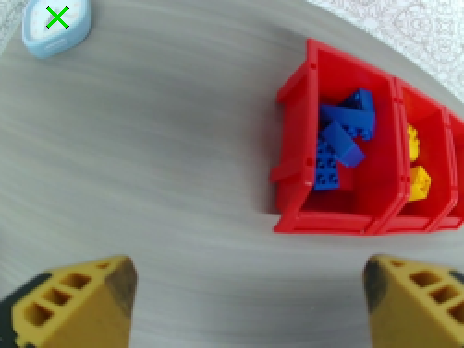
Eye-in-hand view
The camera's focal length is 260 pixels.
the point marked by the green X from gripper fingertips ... 32 centimetres
